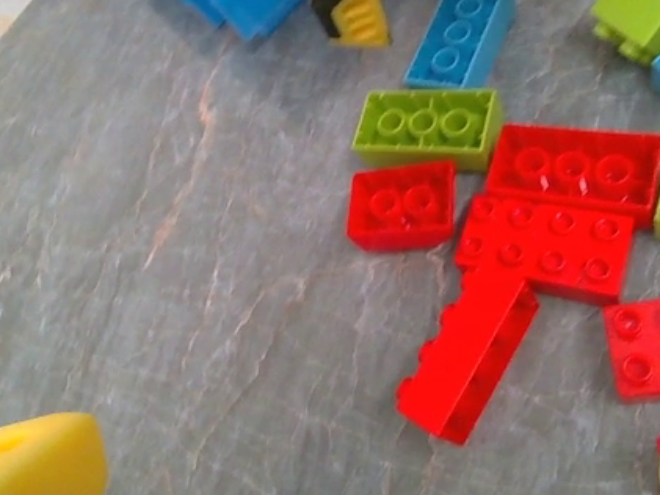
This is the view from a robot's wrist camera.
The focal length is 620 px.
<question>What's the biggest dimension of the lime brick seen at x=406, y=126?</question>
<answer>About 66mm.</answer>
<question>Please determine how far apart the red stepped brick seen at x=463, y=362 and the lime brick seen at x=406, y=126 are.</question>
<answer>approx 118mm</answer>
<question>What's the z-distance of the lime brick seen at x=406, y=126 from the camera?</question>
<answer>Roughly 287mm.</answer>
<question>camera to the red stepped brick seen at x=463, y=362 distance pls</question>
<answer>Roughly 218mm.</answer>
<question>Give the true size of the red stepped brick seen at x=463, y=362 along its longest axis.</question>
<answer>It's about 63mm long.</answer>
